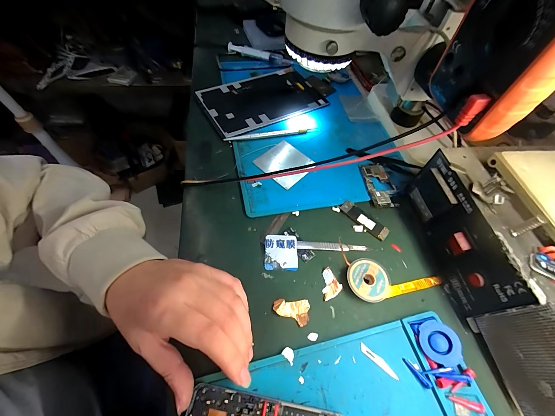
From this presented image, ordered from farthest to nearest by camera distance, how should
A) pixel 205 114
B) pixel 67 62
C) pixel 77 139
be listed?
pixel 77 139
pixel 67 62
pixel 205 114

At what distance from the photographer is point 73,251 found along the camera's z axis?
24.4cm

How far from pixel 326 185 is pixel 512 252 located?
7.63 inches

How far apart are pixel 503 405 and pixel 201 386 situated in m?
0.267

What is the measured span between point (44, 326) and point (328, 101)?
19.66 inches

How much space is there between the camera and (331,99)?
1.436 ft

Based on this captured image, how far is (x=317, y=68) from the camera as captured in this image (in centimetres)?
28.5

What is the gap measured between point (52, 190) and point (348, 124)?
0.414 metres

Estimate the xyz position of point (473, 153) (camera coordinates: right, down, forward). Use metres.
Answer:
(0.213, -0.059, 0.270)

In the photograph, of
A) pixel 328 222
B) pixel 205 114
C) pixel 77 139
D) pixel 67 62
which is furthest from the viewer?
pixel 77 139

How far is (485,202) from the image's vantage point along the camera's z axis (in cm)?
23.1

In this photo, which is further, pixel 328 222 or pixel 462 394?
pixel 328 222

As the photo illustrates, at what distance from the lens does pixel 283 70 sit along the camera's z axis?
0.471 meters

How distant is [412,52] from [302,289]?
0.958ft

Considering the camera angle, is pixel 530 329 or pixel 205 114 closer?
pixel 530 329

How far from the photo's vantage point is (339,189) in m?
0.332

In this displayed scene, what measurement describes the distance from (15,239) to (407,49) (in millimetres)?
489

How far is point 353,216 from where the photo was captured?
31.3 cm

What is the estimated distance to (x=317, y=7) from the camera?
9.37 inches

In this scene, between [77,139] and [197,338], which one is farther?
[77,139]

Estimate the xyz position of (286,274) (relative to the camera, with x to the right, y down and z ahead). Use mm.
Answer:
(10, 73, 271)

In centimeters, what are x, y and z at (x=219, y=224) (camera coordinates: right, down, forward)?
(-7.0, 2.0, 29.7)

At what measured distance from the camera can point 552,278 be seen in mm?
197
